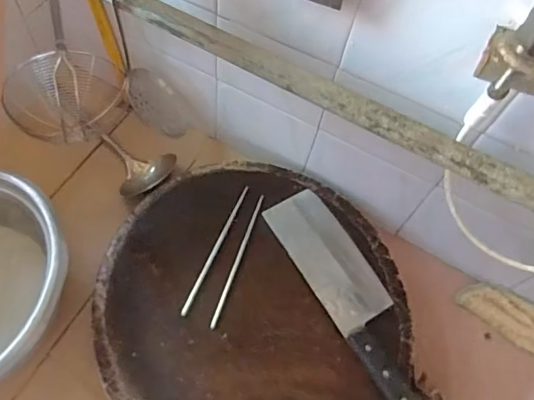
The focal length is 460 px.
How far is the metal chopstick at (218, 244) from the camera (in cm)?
58.9
